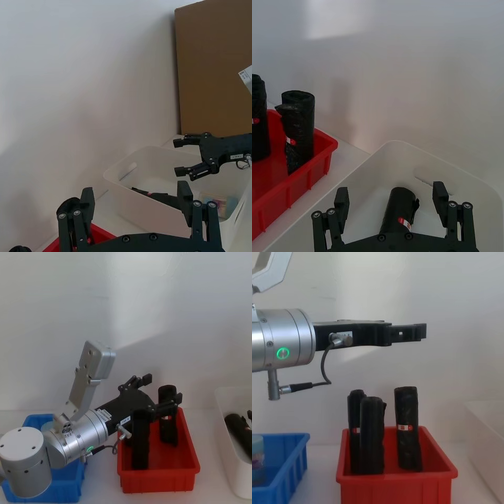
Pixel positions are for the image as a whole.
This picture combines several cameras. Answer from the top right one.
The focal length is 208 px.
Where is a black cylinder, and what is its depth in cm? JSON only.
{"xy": [400, 210], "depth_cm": 32.5}
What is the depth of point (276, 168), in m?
0.392
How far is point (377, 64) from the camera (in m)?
0.401
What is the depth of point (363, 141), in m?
0.489
